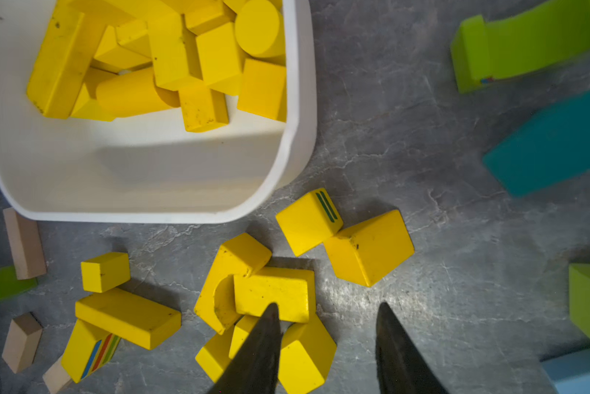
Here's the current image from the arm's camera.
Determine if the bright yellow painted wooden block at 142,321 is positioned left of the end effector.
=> Yep.
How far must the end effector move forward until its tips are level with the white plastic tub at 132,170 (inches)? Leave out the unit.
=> 5.5
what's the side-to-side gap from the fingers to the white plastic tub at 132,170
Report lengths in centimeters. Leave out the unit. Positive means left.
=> +17.7
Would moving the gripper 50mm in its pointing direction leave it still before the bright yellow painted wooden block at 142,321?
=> Yep.
